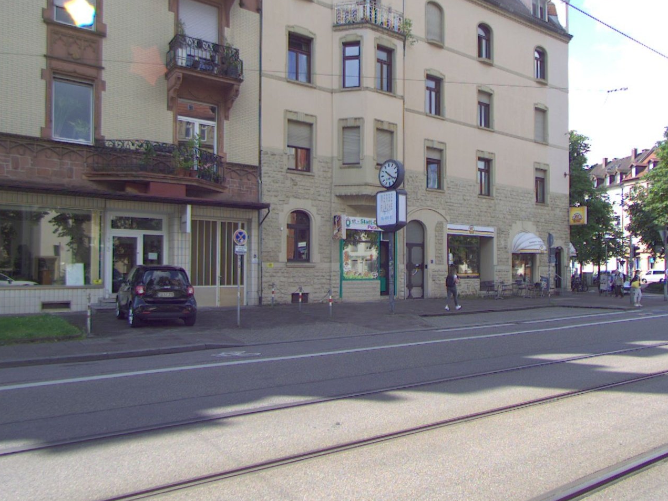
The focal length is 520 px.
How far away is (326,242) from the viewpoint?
2144 centimetres

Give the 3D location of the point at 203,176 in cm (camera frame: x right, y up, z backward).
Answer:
(-447, 243, -1768)

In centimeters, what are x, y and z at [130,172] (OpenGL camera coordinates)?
(-639, 235, -1618)

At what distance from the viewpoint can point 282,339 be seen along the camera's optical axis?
12.0m

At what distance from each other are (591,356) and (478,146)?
1990 cm

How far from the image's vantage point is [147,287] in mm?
12913

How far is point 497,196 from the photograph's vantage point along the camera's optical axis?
28.1m

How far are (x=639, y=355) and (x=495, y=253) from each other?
63.4 ft

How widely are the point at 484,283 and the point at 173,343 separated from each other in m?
20.0

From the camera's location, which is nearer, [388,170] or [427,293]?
[388,170]

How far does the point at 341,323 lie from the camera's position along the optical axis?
1463 cm

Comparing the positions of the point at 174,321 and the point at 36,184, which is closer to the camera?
the point at 174,321

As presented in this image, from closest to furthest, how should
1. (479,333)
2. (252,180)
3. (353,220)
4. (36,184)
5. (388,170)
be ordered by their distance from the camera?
(479,333) → (36,184) → (388,170) → (252,180) → (353,220)

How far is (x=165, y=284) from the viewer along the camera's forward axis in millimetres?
13170

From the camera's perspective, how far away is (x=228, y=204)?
62.1 feet

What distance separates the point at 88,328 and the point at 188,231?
6.90 meters

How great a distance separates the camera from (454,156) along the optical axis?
86.2 ft

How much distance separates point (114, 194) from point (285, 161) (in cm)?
663

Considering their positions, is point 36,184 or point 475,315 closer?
point 36,184

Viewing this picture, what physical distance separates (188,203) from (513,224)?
1862 cm

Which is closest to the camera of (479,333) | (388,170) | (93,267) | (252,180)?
(479,333)

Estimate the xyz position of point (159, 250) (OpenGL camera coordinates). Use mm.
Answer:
(-6135, 3, -18107)

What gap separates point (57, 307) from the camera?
611 inches
